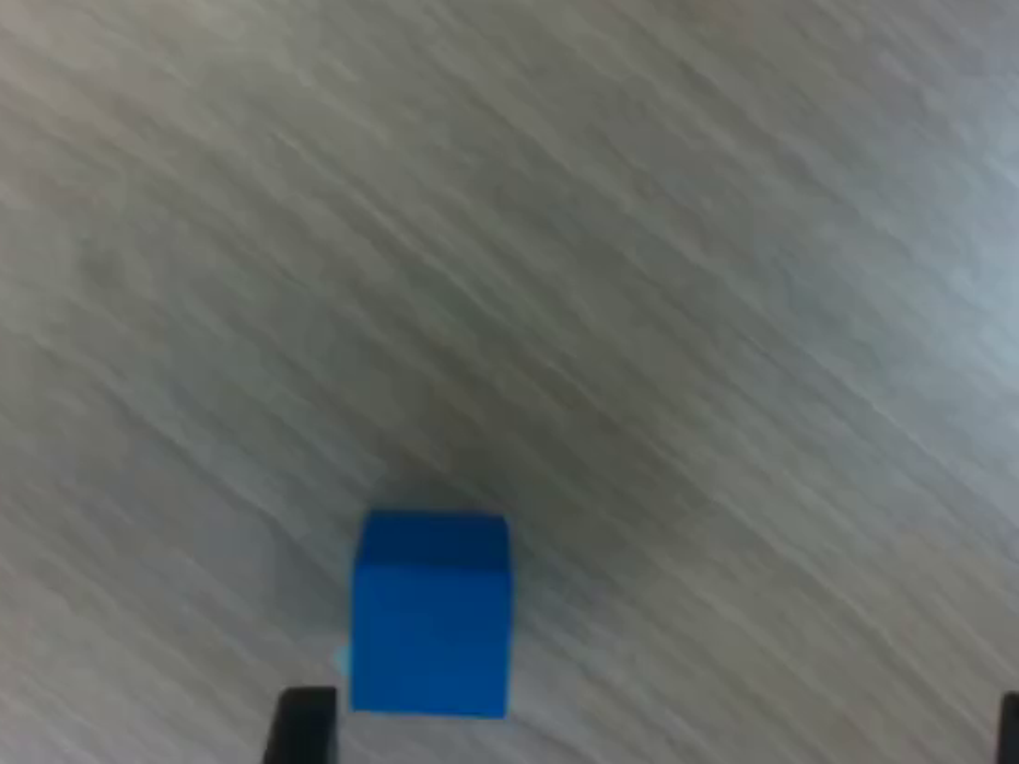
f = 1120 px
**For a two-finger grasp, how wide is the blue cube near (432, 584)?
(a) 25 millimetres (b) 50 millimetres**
(a) 25 millimetres

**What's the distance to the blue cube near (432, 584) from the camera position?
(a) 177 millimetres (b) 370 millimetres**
(a) 177 millimetres

